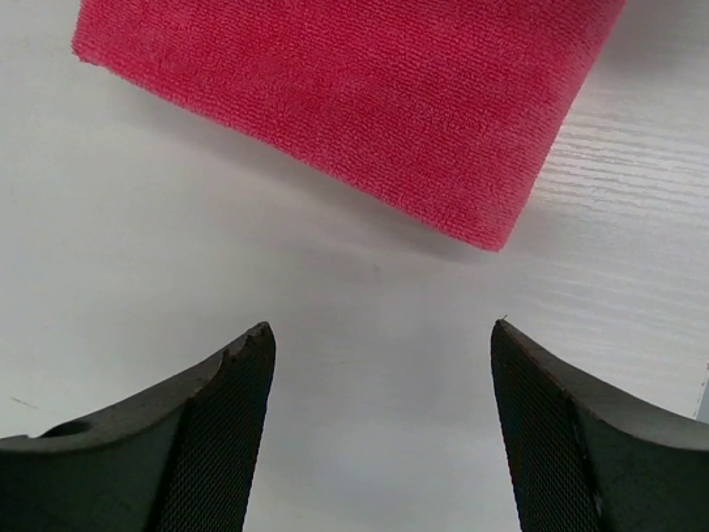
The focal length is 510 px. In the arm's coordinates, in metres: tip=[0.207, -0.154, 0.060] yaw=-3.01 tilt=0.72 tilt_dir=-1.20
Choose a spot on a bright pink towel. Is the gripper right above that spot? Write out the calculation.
Bright pink towel: pixel (422, 77)
Spot straight below the gripper: (408, 289)
Gap right in the picture ≈ 0.011 m
Gap up in the picture ≈ 0.072 m
Picture right, in the arm's axes = (cos(yaw), sin(yaw)) = (cos(-3.01), sin(-3.01)) = (-0.991, -0.131)
Picture up, in the arm's axes = (-sin(yaw), cos(yaw)) = (0.131, -0.991)
Move = gap right × picture right + gap up × picture up = 0.011 × (-0.991, -0.131) + 0.072 × (0.131, -0.991) = (-0.001, -0.073) m
Target = tip + move = (0.207, -0.154) + (-0.001, -0.073) = (0.206, -0.227) m
Length of the move = √((-0.001)² + (-0.073)²) = 0.073 m
Lined up (within 0.02 m)? 0.073 ≥ 0.02, so no
